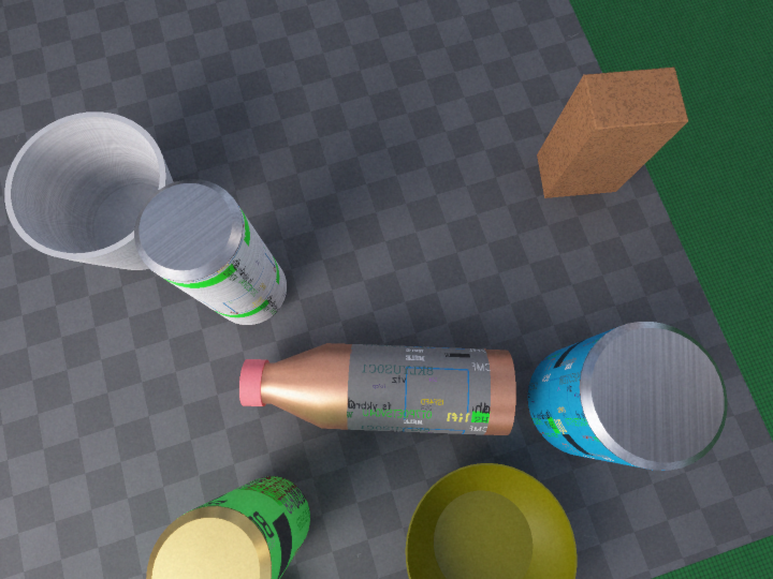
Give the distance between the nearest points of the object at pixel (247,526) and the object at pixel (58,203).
15.4 centimeters
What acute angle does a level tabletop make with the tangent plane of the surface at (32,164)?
80°
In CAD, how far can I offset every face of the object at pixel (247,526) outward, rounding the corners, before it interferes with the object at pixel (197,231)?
10.3 centimeters
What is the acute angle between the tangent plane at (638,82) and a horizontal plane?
0°
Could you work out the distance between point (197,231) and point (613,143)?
24.9 centimeters
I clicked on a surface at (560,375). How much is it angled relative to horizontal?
90°
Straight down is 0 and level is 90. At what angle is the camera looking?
13°
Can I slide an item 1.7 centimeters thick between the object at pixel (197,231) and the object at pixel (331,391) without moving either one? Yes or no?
yes
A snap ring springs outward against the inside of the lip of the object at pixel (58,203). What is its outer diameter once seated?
8.9 centimeters
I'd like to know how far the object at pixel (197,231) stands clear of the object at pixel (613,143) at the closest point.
20.3 centimeters
